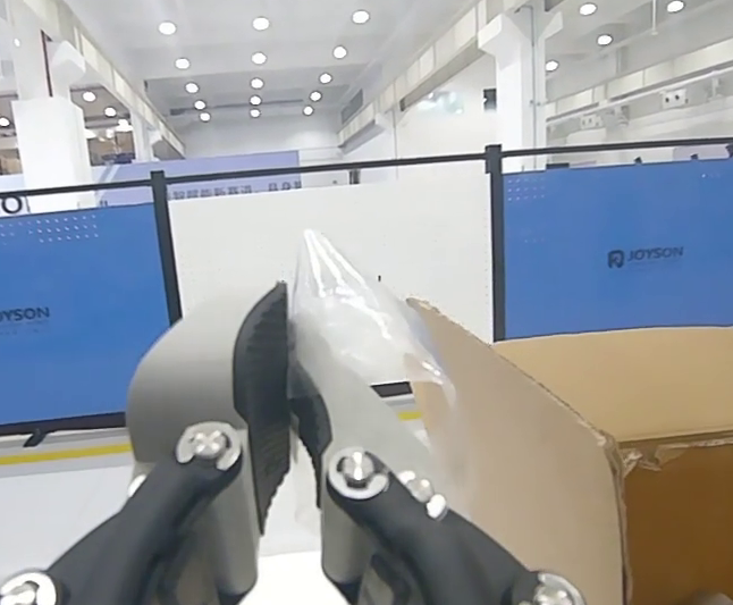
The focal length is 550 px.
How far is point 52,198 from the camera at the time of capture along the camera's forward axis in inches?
87.07

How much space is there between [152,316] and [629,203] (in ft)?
7.251

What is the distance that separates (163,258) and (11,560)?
1283 millimetres

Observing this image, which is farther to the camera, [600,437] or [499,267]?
[499,267]

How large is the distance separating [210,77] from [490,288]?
19.455 ft

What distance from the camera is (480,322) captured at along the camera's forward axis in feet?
8.579

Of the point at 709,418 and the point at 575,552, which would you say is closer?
the point at 575,552

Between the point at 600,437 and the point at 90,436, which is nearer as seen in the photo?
the point at 600,437

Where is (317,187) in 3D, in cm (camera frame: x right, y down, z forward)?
(-21.0, -49.4, 236.0)

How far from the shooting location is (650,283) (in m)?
2.755

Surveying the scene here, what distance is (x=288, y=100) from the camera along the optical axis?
7300 mm

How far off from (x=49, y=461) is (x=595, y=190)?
268.5cm

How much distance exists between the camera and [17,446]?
222.1 centimetres

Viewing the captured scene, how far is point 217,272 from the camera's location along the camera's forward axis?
2313 millimetres

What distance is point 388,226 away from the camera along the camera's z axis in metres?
2.452

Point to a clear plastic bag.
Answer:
(345, 321)

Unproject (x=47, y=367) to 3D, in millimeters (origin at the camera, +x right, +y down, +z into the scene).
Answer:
(-1400, 282, 2200)

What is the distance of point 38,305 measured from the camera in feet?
7.081
